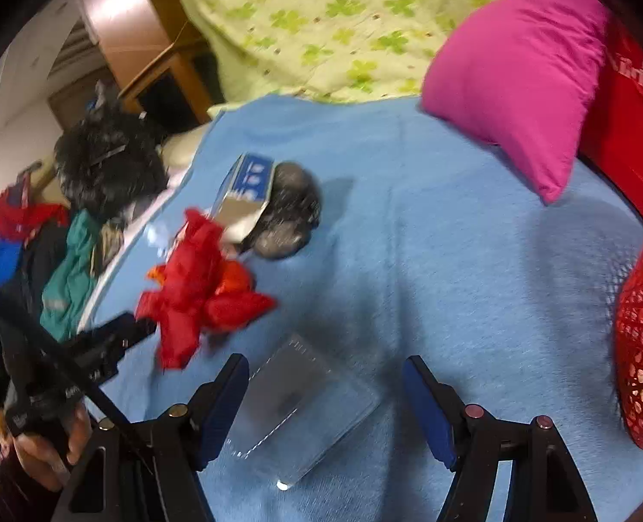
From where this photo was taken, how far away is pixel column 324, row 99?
approx. 25.3 inches
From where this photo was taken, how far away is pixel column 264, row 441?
approx. 5.8 inches
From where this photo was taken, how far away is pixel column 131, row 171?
approx. 23.6 inches
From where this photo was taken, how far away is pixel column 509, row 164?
approx. 9.7 inches
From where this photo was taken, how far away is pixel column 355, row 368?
approx. 6.4 inches
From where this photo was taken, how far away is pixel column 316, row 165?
approx. 14.8 inches
